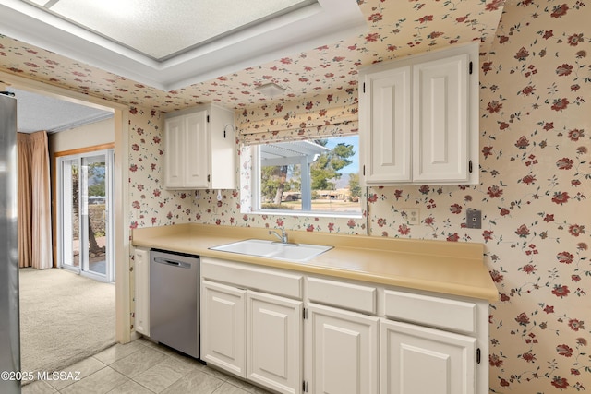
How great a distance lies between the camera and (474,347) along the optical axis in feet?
4.14

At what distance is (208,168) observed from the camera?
2.56 metres

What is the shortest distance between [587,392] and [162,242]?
9.60ft

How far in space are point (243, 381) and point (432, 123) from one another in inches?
82.3

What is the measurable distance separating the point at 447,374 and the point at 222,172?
2.17 meters

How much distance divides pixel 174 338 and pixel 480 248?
7.60 ft

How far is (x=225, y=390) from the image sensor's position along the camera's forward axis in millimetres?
1926

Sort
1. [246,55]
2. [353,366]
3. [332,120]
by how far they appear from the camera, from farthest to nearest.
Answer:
[332,120], [246,55], [353,366]

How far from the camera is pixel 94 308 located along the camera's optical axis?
3.22 m

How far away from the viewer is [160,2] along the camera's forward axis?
1438 mm

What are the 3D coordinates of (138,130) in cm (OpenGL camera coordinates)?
(-146, 62, -268)

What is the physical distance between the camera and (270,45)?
1700 mm

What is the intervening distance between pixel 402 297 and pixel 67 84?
269 centimetres

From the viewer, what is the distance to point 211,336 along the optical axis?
6.86 feet

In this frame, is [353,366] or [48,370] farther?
[48,370]

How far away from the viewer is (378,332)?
4.82 feet

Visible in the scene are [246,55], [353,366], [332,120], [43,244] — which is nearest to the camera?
[353,366]

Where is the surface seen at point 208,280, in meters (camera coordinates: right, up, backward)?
(-0.64, -0.61, -2.10)

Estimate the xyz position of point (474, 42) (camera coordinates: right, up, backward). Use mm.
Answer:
(949, 819, -1528)

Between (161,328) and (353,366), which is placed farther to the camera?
(161,328)

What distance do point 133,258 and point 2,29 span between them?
1.81 metres

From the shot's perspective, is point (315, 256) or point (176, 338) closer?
point (315, 256)

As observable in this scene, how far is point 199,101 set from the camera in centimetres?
252
